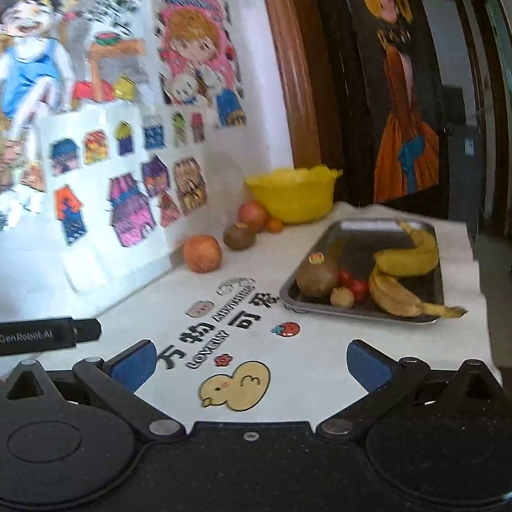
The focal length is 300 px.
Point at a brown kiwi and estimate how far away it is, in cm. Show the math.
Pixel: (240, 237)
Endpoints: (228, 226), (249, 247)
Apparent span = √((249 − 228)² + (247 − 226)²) = 30 px
Physical span ≈ 5.4 cm
Depth = focal length × physical span / apparent span = 300 × 5.4 / 30 = 54.0 cm
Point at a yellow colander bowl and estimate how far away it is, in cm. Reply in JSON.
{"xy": [297, 196], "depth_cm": 56.7}
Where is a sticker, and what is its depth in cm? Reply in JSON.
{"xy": [242, 390], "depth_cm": 25.3}
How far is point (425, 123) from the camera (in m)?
1.023
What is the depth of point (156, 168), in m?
0.455
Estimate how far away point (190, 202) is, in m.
0.527
